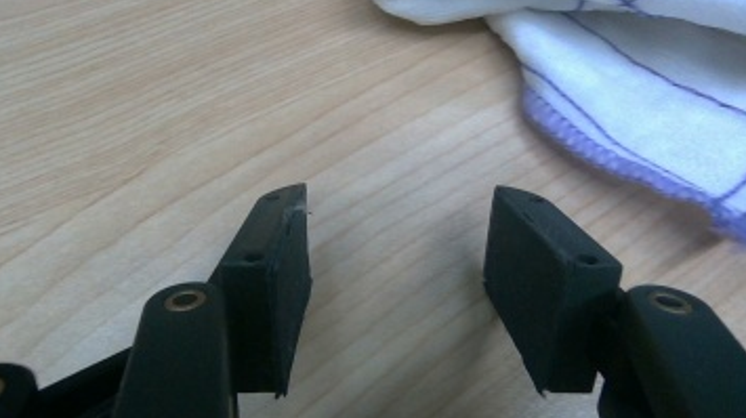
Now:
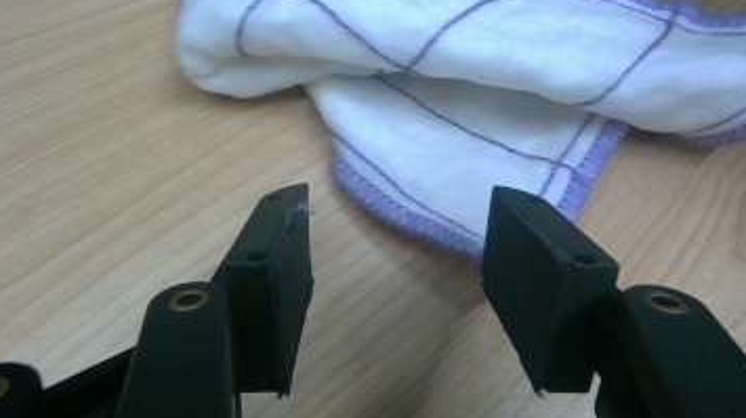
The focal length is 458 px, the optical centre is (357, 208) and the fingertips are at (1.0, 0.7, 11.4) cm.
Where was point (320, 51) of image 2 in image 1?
out of view
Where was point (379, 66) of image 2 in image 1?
out of view
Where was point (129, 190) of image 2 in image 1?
[307, 108]
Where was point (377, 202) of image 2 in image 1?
[581, 144]
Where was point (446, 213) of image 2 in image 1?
[658, 161]
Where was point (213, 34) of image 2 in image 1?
out of view
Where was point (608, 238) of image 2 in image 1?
out of view
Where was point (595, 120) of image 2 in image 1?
out of view
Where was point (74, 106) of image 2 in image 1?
[244, 20]
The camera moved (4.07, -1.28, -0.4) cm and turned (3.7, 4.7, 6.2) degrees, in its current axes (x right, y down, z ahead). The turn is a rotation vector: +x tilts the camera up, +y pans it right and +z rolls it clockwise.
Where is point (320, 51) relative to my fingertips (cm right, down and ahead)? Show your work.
In image 1: out of view, so can't triangulate
Depth by eye ~ 13.0 cm
Right of the camera = (x - centre x) * depth / focal length = (320 - 357) * 13.0 / 458 = -1.1 cm
Down from the camera = (y - centre y) * depth / focal length = (51 - 208) * 13.0 / 458 = -4.5 cm
From the fingertips = (right, down, depth) - fingertips = (-1.1, -4.5, 13.0) - (1.0, 0.7, 11.4) = (-2.1, -5.2, 1.6) cm
Would closing now pinch that exact spot? no
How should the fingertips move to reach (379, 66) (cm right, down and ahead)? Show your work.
In image 1: out of view, so can't triangulate
Depth by eye ~ 13.2 cm
Right of the camera = (x - centre x) * depth / focal length = (379 - 357) * 13.2 / 458 = 0.6 cm
Down from the camera = (y - centre y) * depth / focal length = (66 - 208) * 13.2 / 458 = -4.1 cm
From the fingertips = (right, down, depth) - fingertips = (0.6, -4.1, 13.2) - (1.0, 0.7, 11.4) = (-0.4, -4.8, 1.8) cm
Would closing now pinch that exact spot? no
